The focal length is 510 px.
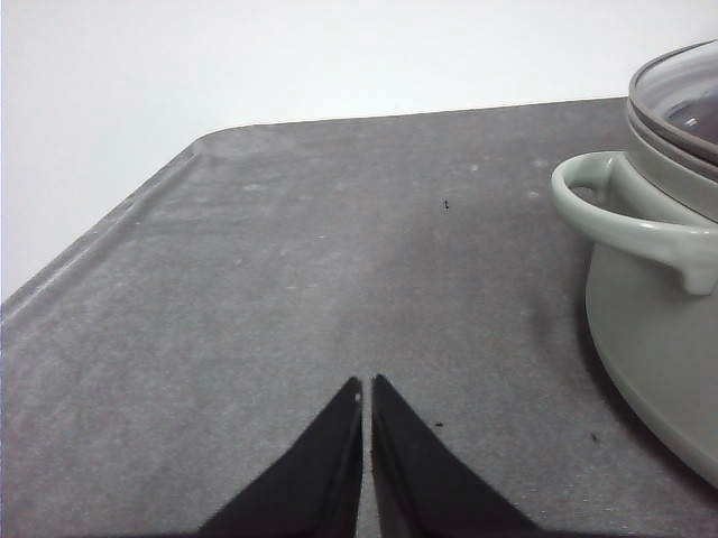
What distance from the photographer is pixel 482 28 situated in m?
0.656

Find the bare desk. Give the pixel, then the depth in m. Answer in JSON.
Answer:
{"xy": [282, 281], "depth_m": 0.397}

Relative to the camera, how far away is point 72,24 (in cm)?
70.5

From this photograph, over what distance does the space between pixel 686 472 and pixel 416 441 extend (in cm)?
19.7

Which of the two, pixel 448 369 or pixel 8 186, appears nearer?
pixel 448 369

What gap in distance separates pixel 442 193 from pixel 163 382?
1.002ft

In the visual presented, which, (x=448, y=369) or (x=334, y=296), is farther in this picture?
(x=334, y=296)

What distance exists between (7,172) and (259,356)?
69.2 cm

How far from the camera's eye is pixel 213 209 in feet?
1.733

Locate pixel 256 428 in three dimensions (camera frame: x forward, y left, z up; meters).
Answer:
(0.278, 0.064, -0.087)

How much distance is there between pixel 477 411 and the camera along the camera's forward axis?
0.270 metres

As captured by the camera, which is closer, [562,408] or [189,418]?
[562,408]

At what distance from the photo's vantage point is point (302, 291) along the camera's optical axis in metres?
0.384

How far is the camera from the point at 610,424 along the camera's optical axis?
25.5cm

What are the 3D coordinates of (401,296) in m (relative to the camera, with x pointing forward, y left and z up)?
(0.364, -0.020, -0.020)

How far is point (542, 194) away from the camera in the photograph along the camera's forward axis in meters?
0.472

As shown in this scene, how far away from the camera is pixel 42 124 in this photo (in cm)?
76.7
